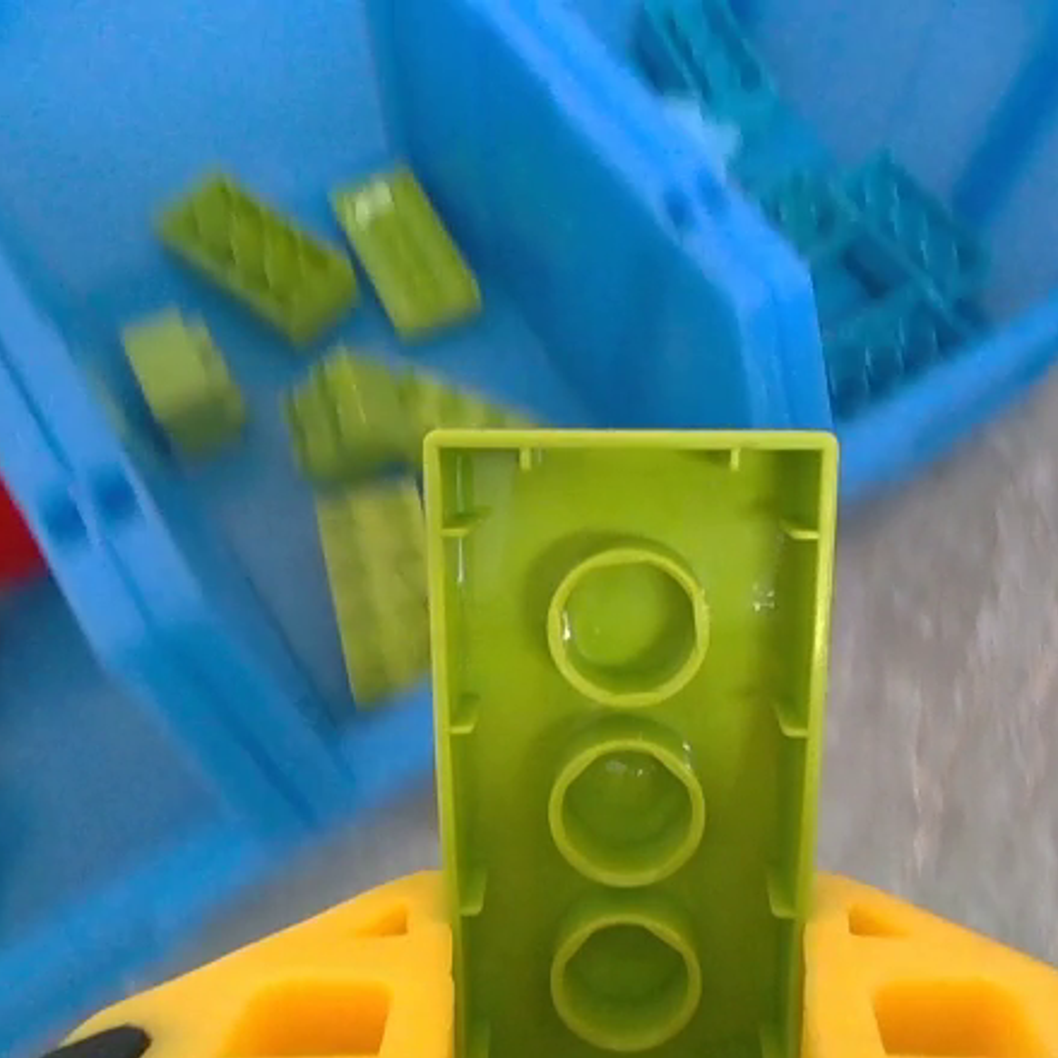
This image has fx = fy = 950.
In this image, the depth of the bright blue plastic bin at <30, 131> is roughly 28.0 cm.
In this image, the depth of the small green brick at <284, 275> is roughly 32.1 cm.
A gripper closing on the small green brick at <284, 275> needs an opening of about 3.4 cm.
